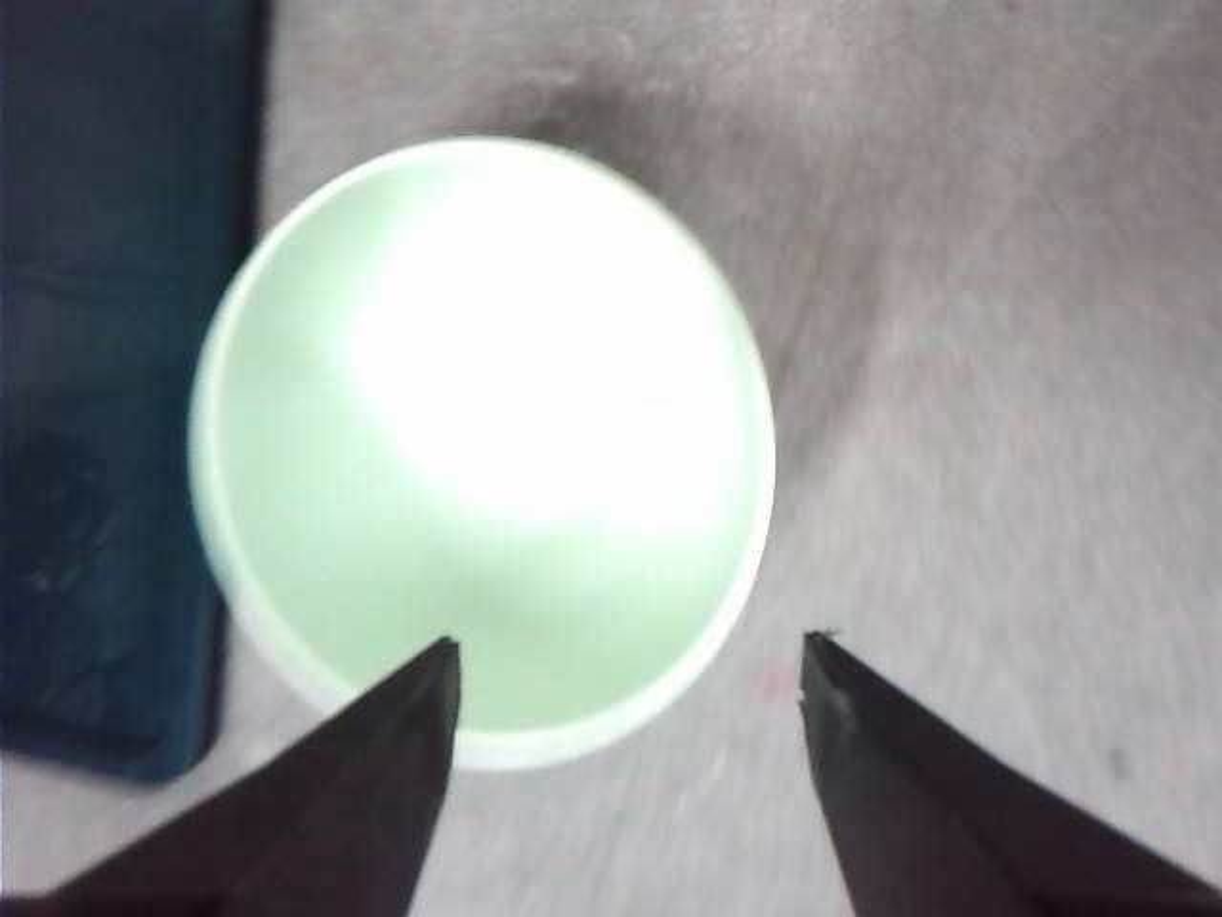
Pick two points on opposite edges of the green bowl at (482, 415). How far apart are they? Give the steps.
Real size ≈ 14.0 cm
Opposite edges: (211, 332), (758, 559)
Size in pixels = √((758 − 211)² + (559 − 332)²) = 592 px
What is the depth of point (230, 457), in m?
0.218
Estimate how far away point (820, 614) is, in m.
0.239
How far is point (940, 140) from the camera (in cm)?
21.8
